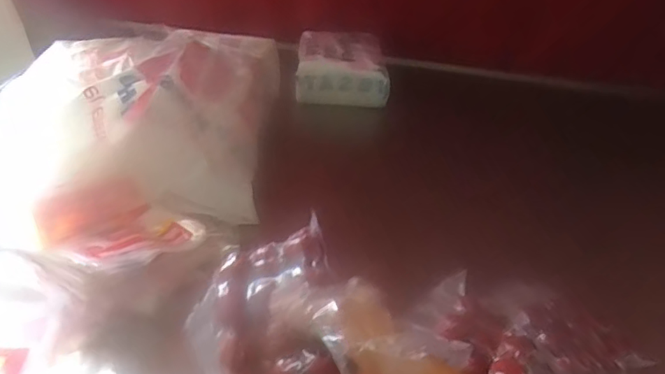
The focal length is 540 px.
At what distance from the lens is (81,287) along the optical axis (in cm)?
56.6

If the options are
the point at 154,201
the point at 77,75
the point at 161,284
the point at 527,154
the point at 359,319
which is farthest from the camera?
the point at 77,75

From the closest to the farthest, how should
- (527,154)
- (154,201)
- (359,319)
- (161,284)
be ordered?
(359,319)
(161,284)
(154,201)
(527,154)

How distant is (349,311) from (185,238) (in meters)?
0.319

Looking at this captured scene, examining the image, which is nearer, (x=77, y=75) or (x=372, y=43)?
(x=77, y=75)

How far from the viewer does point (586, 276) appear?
0.763m

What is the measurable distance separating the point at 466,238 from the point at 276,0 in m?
0.664

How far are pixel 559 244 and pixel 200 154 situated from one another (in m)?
0.530

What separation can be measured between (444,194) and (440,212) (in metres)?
0.036

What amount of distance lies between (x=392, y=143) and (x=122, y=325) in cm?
61.4

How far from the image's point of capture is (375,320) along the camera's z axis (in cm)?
38.6

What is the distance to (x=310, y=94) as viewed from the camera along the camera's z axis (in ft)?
3.260

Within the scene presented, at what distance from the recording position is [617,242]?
67.9cm

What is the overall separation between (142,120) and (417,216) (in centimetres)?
54.9

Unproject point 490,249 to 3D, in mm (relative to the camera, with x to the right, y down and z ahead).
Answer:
(270, 106, 918)

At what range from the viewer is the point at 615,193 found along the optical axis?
2.108 ft

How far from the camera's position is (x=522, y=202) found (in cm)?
82.7

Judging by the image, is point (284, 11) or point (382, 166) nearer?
point (382, 166)

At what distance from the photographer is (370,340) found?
0.366 m

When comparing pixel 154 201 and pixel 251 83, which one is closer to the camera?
pixel 154 201

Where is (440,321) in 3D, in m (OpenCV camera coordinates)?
(0.113, 0.141, 0.561)

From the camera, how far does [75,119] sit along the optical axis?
2.187 ft

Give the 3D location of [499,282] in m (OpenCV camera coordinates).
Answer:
(0.288, 0.164, 0.924)
